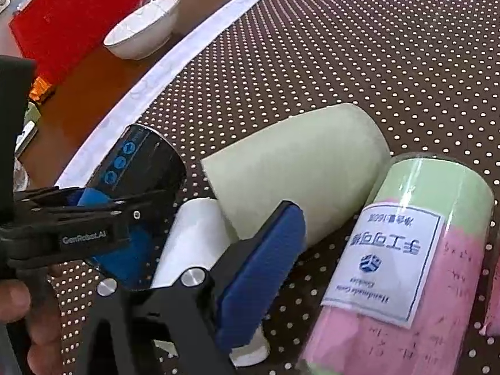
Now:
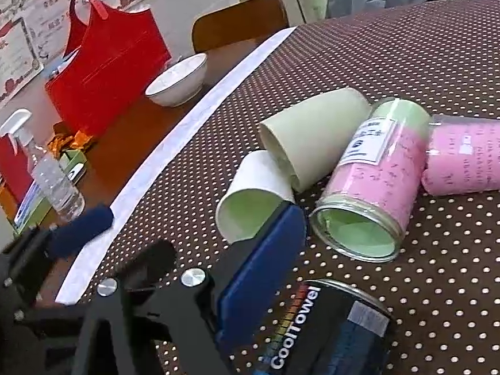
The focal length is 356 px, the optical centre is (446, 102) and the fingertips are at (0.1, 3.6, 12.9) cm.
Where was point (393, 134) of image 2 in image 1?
[437, 248]
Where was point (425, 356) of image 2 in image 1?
out of view
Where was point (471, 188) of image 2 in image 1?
out of view
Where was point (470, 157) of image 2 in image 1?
out of view
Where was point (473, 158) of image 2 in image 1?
out of view
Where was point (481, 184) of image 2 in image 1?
out of view
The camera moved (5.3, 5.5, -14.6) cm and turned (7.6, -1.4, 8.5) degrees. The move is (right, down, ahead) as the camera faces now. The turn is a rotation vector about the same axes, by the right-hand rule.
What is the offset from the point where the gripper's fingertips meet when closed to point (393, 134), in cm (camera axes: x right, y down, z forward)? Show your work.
In image 1: (437, 248)
Lens distortion: small
Without the rotation = (437, 248) rotated by (-7.6, 1.4, -8.5) degrees = (472, 306)
Disparity in y = 306 - 134 = 172 px
Pixels from centre = 306 - 102 = 204 px
Depth = (focal length * move down - pixels from centre * move ahead) / disparity = (356 * 5.5 - 204 * (-14.6)) / 172 = (1958 - (-2978.4)) / 172 = 4936.4 / 172 = 28.7 cm
Right of the camera = (x - centre x) * depth / focal length = (393 - 446) * 28.7 / 356 = -4.3 cm
Down from the camera = (y - centre y) * depth / focal length = (134 - 102) * 28.7 / 356 = 2.6 cm
From the fingertips = (right, down, depth) - fingertips = (-4.3, 2.6, 28.7) - (0.1, 3.6, 12.9) = (-4.4, -1.0, 15.8) cm
Is that point where the fingertips would close? no
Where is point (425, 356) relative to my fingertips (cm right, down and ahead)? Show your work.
In image 1: out of view, so can't triangulate
Estimated depth ~ 18.1 cm
Right of the camera ~ -1.3 cm
Down from the camera ~ 16.0 cm
From the fingertips = (right, down, depth) - fingertips = (-1.3, 16.0, 18.1) - (0.1, 3.6, 12.9) = (-1.4, 12.4, 5.2) cm
Is that point where the fingertips would close? no
